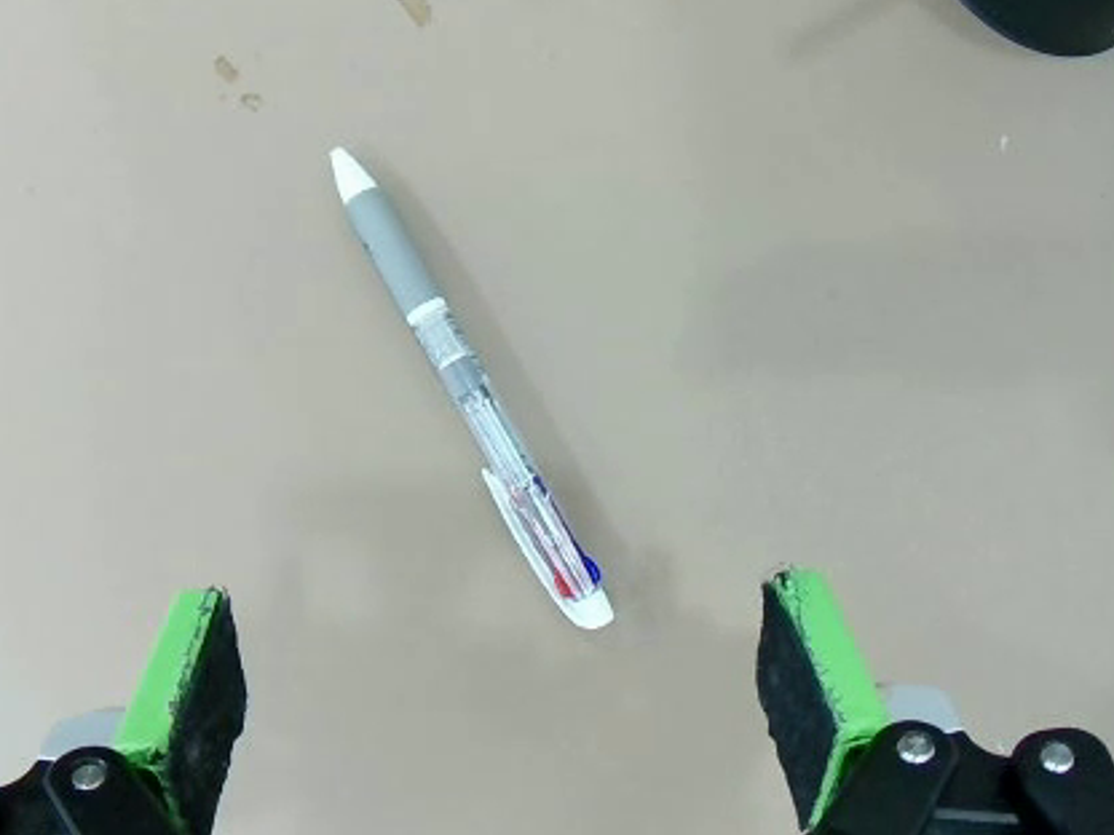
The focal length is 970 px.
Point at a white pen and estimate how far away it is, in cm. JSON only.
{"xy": [472, 386], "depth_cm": 24.2}
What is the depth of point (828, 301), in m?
0.240
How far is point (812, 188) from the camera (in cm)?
24.4
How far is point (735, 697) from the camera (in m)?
0.232
